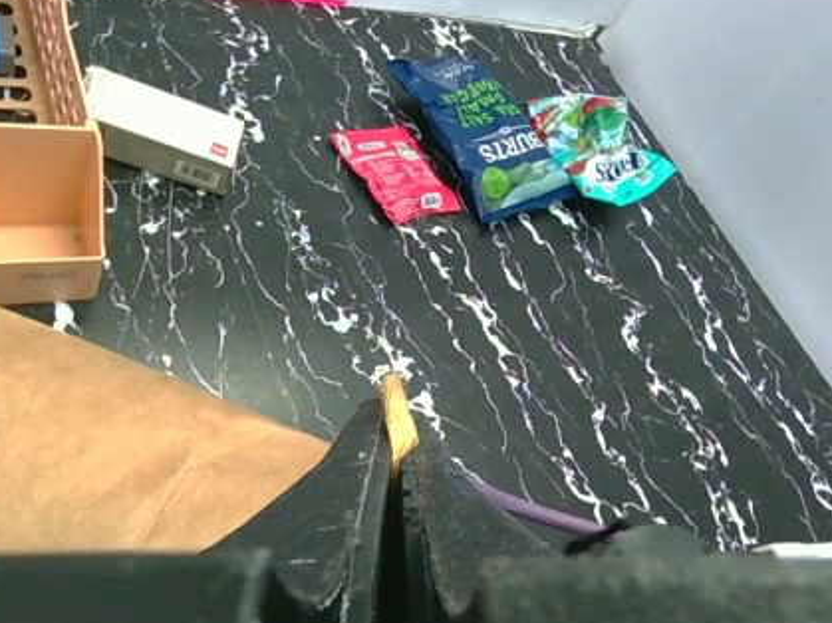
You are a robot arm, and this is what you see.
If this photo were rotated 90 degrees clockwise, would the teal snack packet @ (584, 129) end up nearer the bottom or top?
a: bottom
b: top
a: bottom
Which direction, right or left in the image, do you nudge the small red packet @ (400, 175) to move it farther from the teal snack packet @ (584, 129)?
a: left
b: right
a: left
